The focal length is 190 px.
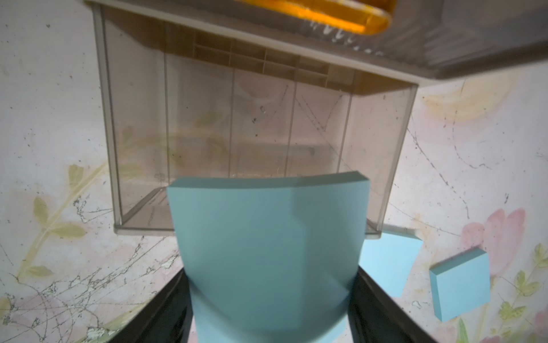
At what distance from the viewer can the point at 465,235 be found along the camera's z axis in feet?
0.83

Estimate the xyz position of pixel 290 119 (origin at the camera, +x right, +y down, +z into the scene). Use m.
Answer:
(0.019, -0.044, 0.191)

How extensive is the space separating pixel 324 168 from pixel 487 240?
0.26m

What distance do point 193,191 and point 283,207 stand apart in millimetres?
33

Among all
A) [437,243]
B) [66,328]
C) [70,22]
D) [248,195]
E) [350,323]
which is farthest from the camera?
[437,243]

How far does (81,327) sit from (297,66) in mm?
336

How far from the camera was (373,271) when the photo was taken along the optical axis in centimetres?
23.1

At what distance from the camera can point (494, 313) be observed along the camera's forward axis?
29.2cm

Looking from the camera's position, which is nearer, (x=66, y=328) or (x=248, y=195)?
(x=248, y=195)

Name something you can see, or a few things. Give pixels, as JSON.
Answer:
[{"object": "open bottom drawer", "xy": [139, 148]}, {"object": "blue sticky note", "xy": [267, 252]}]

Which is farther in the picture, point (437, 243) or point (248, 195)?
point (437, 243)

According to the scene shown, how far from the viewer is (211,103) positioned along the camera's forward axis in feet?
0.58

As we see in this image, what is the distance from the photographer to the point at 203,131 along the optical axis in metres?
0.18

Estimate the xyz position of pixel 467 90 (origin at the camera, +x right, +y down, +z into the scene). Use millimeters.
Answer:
(219, -79, 213)

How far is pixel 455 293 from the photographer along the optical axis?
25.7cm

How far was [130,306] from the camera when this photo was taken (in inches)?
8.11

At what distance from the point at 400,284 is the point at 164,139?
312mm

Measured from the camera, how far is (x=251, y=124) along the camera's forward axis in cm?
18.7
